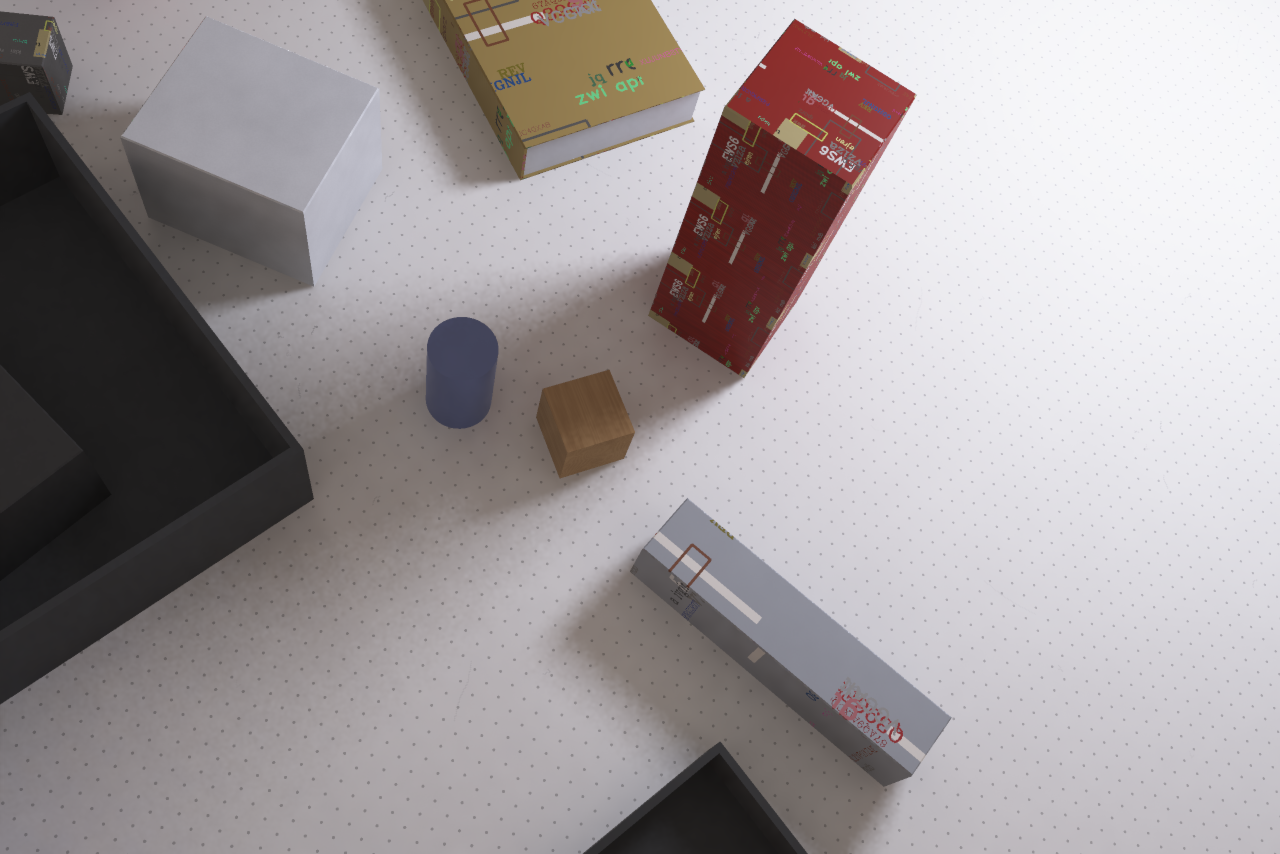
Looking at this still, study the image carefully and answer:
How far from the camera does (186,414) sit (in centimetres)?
70.7

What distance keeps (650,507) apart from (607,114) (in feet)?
0.83

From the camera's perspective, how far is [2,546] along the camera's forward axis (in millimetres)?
630

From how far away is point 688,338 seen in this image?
77.7 centimetres

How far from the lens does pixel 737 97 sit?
59.5 centimetres

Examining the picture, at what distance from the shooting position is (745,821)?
2.200ft

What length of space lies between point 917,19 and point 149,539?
0.64 m

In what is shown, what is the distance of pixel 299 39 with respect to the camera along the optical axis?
2.695ft

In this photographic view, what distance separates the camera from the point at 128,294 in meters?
0.73

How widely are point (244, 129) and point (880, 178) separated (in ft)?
1.36

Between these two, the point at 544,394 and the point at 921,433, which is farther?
the point at 921,433

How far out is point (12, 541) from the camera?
0.63 m

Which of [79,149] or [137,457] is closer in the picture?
[137,457]

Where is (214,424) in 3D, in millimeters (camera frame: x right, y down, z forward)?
(-239, -1, 707)

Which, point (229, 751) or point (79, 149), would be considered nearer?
point (229, 751)

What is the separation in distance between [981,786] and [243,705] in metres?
0.40

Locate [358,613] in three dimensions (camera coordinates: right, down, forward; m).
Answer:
(-0.153, 0.101, 0.683)
